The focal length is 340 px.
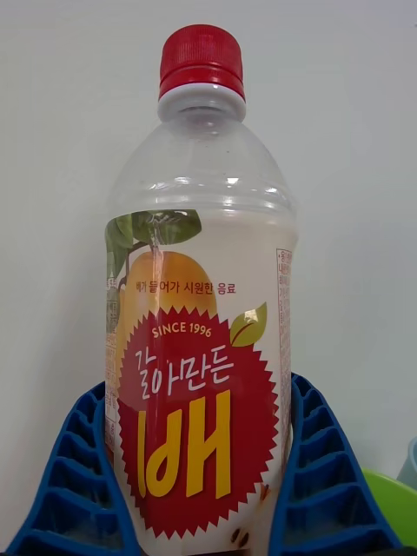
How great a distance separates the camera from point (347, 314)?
359 millimetres

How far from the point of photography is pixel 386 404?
40.5 centimetres

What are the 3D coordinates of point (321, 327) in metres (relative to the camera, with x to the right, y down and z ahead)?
(0.119, 0.051, 0.358)

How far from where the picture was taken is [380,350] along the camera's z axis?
387mm

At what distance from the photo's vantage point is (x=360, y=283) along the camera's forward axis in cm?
35.8

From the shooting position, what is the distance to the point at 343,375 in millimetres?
377

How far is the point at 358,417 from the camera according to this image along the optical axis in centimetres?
39.8

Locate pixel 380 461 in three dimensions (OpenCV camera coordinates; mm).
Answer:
(211, 222, 412)

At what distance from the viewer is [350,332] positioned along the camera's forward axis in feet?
1.196

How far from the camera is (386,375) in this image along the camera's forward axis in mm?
398

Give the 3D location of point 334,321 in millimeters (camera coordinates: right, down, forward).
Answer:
(134, 43, 358)

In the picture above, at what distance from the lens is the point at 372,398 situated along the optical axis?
1.313 feet
